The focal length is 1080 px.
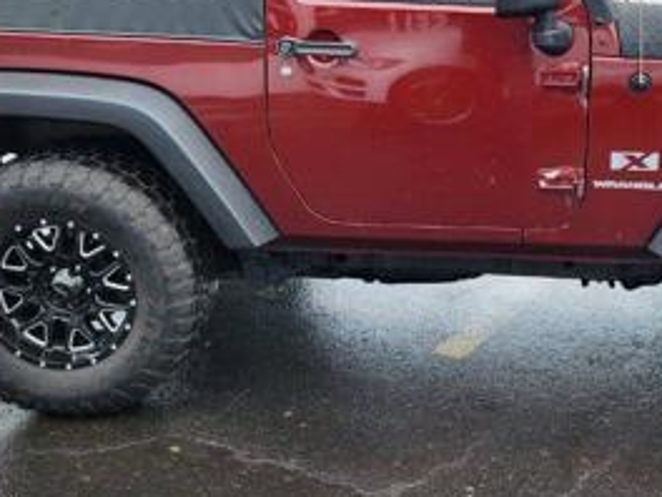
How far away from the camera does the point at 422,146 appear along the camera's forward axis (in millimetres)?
3336

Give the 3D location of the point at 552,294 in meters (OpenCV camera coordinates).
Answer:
(0.95, 0.20, 4.64)

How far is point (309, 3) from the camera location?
3279 mm

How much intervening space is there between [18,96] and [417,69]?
1.23m

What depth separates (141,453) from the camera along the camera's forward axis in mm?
3608

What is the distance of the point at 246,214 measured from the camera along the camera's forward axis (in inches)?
137

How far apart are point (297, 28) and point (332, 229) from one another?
67 cm

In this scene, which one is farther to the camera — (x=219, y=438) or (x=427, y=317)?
(x=427, y=317)

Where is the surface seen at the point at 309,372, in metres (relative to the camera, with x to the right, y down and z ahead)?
(-0.07, 0.44, 4.07)

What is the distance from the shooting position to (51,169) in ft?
11.7

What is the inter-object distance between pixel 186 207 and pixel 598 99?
4.71 feet

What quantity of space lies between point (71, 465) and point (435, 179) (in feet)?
4.67

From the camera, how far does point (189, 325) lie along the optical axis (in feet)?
11.8

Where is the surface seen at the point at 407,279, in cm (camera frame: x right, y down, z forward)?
(26, 10, 373)

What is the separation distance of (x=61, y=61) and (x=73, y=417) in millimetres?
1183

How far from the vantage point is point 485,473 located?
11.1 feet

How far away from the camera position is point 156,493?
3.40 metres

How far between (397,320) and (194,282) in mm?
1168

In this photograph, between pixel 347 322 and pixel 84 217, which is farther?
pixel 347 322

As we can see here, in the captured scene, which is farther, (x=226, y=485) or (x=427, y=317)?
(x=427, y=317)

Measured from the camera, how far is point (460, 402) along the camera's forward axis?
381 cm
